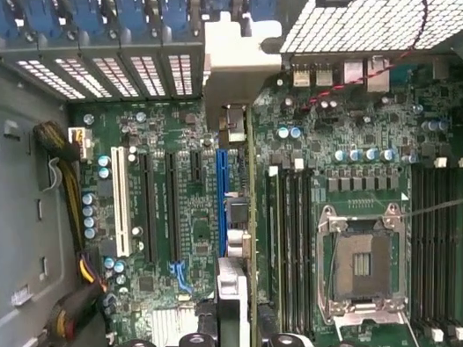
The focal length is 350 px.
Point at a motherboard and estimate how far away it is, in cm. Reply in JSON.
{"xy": [357, 165], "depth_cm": 28.6}
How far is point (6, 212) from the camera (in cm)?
18.6
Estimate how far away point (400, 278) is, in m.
0.293
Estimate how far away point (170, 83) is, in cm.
23.6
